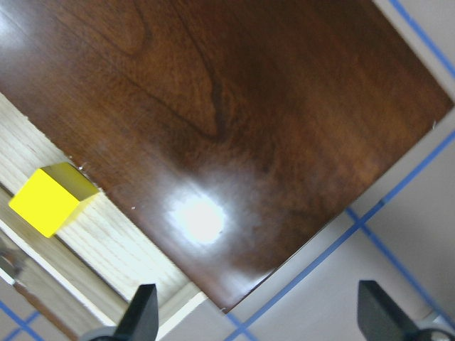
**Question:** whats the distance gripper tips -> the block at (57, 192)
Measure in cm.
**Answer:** 29.3 cm in a straight line.

